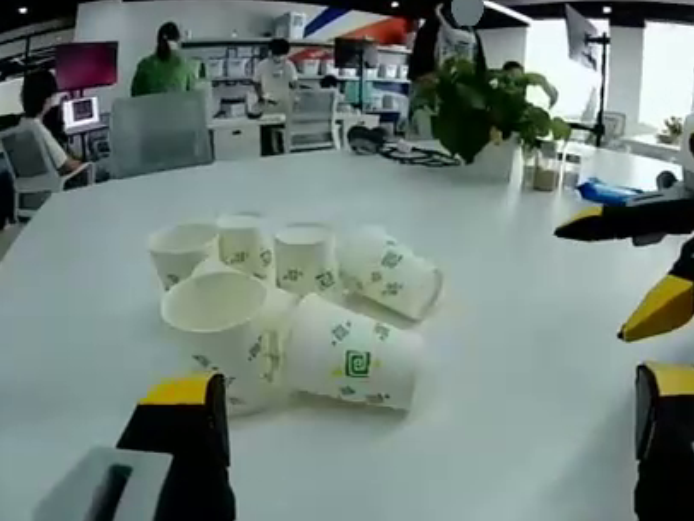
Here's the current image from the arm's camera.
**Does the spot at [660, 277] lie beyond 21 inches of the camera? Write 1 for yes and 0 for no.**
0

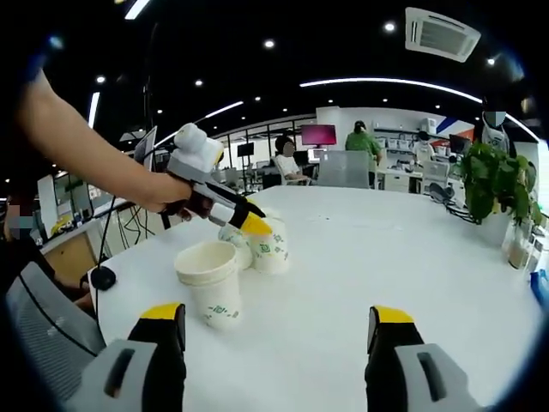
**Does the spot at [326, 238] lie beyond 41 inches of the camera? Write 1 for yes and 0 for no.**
0

